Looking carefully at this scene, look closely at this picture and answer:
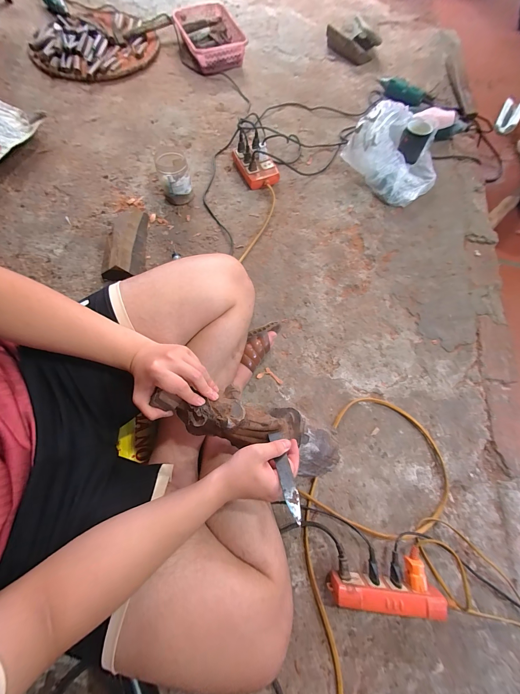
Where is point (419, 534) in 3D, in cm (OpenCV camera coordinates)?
(31.4, 36.8, 51.3)

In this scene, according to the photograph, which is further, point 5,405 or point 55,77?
point 55,77

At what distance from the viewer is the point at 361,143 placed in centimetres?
79.0

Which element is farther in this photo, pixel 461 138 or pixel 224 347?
pixel 461 138

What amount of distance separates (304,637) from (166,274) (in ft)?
2.293

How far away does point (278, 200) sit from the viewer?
83.6 centimetres

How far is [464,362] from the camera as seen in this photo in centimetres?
65.5

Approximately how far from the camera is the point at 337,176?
871 millimetres

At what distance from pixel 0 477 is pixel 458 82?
5.100ft

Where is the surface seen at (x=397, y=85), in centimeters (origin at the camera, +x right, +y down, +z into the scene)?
(50.6, -96.1, 96.1)

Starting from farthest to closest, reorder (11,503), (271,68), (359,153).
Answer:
(271,68), (359,153), (11,503)

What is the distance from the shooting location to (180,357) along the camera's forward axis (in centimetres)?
37.6

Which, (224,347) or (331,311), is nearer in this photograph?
(224,347)

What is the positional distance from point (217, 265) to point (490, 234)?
0.821 metres

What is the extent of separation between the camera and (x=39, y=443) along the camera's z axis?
0.347 metres

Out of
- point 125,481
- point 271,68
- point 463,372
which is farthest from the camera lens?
point 271,68

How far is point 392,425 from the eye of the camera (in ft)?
2.006

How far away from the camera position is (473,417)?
611 millimetres

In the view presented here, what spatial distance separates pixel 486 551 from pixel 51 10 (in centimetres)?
217.4

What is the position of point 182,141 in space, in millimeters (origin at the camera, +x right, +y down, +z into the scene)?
(-270, -714, 909)

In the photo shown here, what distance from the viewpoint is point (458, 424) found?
606mm

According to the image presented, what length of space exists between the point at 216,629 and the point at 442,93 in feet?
5.220

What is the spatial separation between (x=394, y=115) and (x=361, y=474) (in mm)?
973
